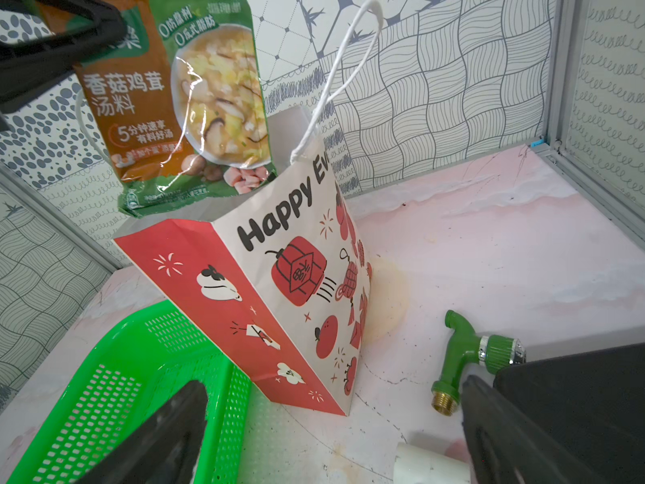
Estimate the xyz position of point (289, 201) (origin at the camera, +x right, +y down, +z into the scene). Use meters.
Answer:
(-0.023, -0.027, 0.194)

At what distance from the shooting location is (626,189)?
15.96 inches

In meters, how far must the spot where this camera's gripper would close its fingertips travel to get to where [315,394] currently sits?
0.231

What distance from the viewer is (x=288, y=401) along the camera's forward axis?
340 millimetres

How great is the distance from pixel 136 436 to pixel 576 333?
0.378m

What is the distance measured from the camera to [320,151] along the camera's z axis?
0.227 meters

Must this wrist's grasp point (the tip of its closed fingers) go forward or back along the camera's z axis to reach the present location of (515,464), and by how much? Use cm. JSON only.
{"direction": "back", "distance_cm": 2.8}

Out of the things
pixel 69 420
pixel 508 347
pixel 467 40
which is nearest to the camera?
pixel 508 347

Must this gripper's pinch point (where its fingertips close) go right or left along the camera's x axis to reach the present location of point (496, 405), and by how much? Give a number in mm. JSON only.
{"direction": "right", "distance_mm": 46}

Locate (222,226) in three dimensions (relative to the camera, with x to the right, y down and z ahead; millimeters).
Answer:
(-60, -9, 165)

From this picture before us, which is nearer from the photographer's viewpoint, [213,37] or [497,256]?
[213,37]

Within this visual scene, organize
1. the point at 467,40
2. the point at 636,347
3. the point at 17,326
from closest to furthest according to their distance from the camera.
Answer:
the point at 636,347, the point at 467,40, the point at 17,326

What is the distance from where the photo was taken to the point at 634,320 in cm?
26.6

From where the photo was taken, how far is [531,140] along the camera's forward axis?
1.759 ft

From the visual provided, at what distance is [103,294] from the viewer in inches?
29.77

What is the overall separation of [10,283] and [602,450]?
1.041m

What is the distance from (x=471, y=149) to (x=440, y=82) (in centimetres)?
15.3

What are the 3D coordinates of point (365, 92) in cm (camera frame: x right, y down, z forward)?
(8.3, -26.6, 51.1)

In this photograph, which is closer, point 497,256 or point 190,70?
point 190,70

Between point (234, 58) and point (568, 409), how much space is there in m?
0.338

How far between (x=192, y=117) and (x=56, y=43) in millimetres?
72

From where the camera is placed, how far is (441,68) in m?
0.478

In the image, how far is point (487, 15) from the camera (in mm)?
429

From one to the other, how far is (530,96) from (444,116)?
6.18 inches

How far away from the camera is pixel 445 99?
0.509m

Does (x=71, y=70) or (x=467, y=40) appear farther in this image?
(x=467, y=40)

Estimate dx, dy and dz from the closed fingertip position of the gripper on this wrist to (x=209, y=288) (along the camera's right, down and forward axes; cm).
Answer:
(-9.6, -1.3, 13.1)
